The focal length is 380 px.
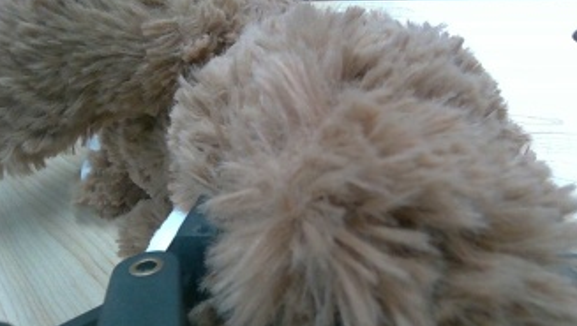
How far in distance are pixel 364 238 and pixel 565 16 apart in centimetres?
37.3

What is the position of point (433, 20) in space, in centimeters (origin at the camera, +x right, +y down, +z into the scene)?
(15.1, -14.9, 39.5)

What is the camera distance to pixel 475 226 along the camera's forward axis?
0.063 m

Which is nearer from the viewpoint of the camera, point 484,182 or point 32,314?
point 484,182

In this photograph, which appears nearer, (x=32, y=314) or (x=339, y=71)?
(x=339, y=71)

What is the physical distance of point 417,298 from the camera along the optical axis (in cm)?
6.0

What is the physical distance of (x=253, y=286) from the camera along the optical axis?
0.069 meters

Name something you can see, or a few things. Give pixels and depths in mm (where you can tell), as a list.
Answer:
- thick brown limb [359,168]: 69 mm
- white tag [166,229]

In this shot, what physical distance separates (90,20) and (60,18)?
0.013m

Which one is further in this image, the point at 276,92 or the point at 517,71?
the point at 517,71

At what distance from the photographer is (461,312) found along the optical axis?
0.196 feet

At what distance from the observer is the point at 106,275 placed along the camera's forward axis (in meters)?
0.217

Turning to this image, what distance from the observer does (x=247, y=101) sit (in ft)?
0.298

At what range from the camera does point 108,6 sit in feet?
0.599

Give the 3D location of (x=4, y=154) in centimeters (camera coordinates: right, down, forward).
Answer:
(-14.9, -0.5, 20.9)

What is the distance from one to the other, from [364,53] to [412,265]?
0.167 ft

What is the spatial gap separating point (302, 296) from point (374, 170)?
0.026m

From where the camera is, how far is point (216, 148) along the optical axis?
0.094 meters
